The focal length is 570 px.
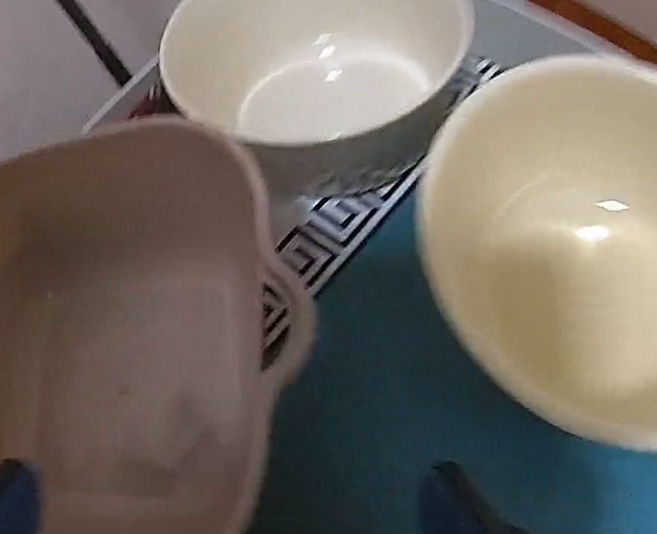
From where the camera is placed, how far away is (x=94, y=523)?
164 mm

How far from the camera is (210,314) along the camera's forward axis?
0.641ft

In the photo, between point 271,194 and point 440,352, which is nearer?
point 440,352

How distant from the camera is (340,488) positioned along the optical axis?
16.4 cm

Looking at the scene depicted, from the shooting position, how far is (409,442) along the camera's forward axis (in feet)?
0.549

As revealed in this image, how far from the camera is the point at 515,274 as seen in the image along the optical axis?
17.3cm

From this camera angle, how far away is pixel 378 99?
0.726ft

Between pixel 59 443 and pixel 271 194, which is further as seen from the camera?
pixel 271 194

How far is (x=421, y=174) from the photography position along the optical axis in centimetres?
21.0

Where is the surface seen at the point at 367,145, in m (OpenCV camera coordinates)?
(0.013, -0.040, 0.184)

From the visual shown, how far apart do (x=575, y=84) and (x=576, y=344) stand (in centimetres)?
7.8

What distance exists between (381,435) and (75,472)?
0.108m

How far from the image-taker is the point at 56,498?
0.172m

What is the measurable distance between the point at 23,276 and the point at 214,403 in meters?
0.094

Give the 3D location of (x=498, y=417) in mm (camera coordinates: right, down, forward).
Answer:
(54, 45, 166)

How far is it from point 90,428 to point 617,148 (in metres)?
0.201

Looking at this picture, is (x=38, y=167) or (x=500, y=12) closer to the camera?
(x=38, y=167)

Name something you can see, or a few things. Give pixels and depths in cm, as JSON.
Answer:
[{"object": "cream bowl", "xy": [612, 245], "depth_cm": 17.4}]
